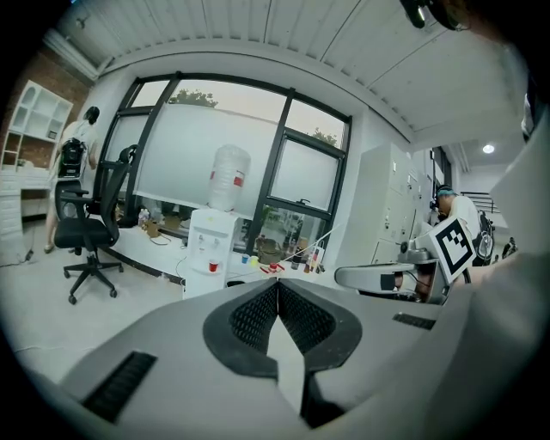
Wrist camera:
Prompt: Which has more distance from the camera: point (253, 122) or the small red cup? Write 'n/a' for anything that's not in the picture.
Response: point (253, 122)

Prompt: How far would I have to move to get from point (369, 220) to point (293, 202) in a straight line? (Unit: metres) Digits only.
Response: 0.83

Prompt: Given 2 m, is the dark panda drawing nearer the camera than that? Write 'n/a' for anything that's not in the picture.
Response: n/a

